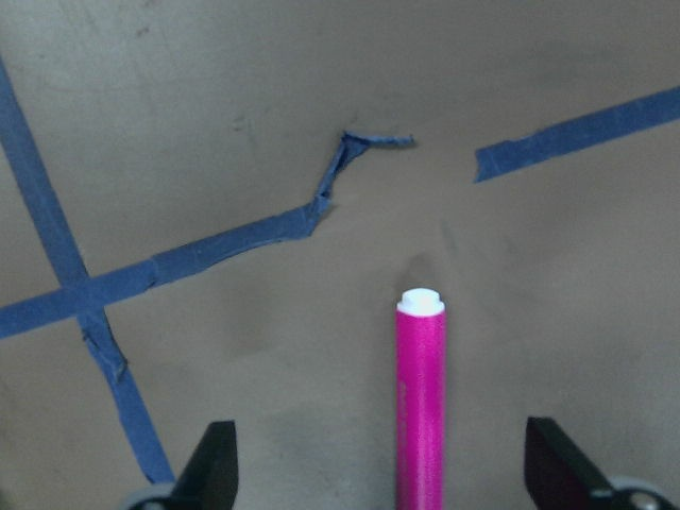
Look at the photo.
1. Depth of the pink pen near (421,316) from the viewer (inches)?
The camera sees the pink pen at a depth of 6.1 inches.
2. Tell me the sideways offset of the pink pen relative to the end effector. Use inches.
For the fingers to line up with the pink pen, the hand should shift 0.5 inches right.
